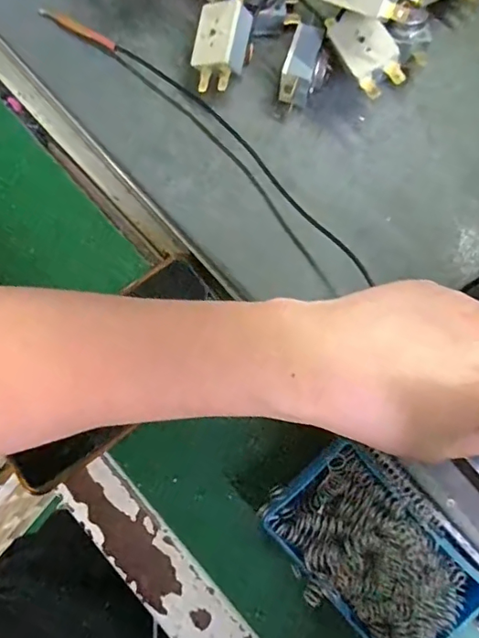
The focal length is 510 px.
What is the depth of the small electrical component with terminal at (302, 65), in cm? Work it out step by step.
Edge pixels: (319, 28), (291, 107)
Actual size ≈ 5.2 cm
Apparent size = √((319 − 291)² + (107 − 28)²) = 84 px
Distance from the camera = focal length × actual size / apparent size = 510 × 5.2 / 84 = 31.6 cm
